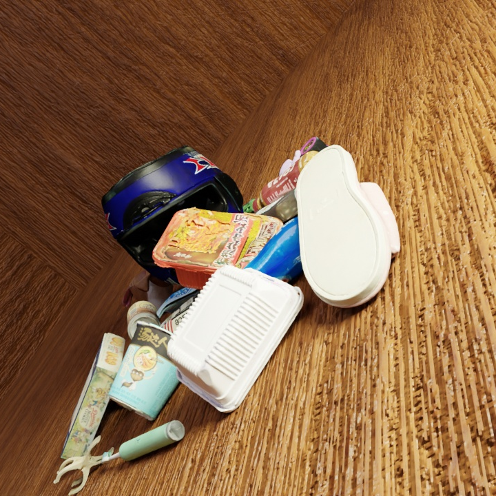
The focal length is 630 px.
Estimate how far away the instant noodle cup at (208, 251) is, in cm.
99.9
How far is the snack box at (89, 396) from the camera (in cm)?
114.7
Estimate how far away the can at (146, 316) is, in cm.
113.7
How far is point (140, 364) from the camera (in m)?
1.148
